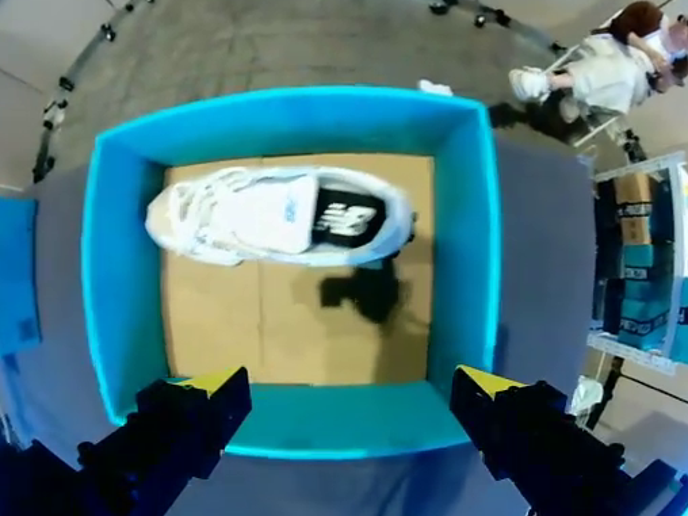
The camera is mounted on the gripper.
[request] Let me know the depth of pixel (519, 203). (in cm)
[reply] Looks like 34.2 cm.
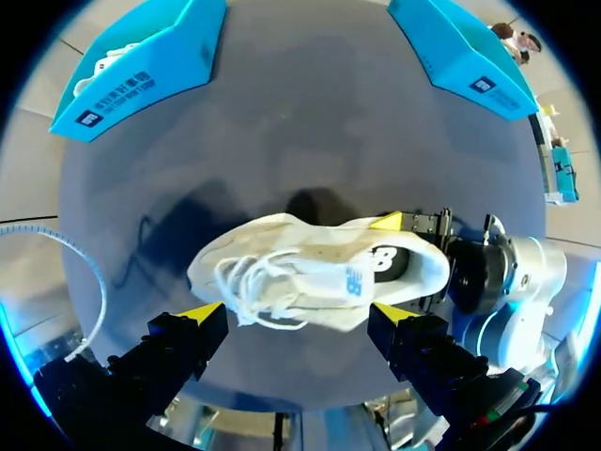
[request] Let me know the depth of pixel (336, 222). (in cm)
[reply] Looks like 25.9 cm.
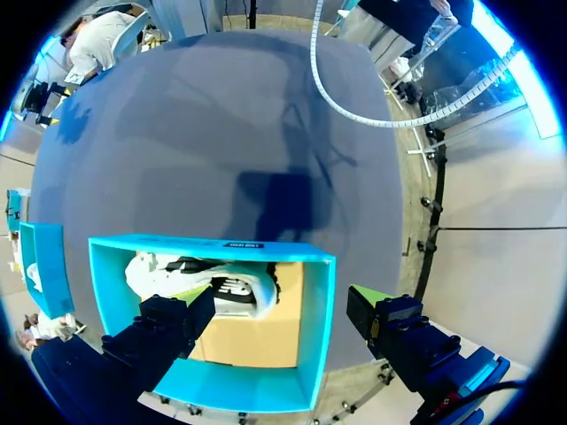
[request] Let me know the depth of pixel (287, 108). (in cm)
[reply] Looks like 35.7 cm.
